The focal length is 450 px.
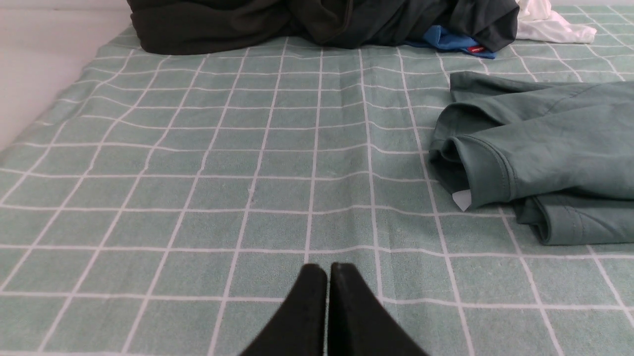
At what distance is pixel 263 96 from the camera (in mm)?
478

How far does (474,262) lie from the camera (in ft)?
0.976

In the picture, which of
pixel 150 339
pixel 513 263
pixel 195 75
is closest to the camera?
pixel 150 339

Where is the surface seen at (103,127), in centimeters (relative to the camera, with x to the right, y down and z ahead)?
(-20.3, -5.3, 42.3)

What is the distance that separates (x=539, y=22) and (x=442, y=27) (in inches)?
5.83

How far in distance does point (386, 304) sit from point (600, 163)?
180 mm

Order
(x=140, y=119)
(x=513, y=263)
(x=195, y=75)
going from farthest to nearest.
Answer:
(x=195, y=75) > (x=140, y=119) > (x=513, y=263)

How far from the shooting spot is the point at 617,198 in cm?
30.9

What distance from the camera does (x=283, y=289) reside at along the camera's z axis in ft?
0.923

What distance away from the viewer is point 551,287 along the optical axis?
0.928 ft

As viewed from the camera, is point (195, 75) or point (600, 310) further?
point (195, 75)

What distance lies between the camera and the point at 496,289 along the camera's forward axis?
281 millimetres

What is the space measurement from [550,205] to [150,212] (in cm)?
28.5

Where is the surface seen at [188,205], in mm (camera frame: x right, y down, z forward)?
(-100, 17, 342)

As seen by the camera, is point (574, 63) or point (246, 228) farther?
point (574, 63)

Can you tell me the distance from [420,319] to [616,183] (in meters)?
0.166

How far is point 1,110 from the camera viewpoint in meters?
0.486

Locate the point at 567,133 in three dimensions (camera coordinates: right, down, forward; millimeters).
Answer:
(204, -41, 371)

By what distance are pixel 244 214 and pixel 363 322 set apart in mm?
258

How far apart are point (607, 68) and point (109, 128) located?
1.794 feet

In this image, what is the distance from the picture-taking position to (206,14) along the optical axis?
1.779ft

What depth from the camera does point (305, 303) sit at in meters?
0.091

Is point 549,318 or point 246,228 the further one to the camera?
point 246,228
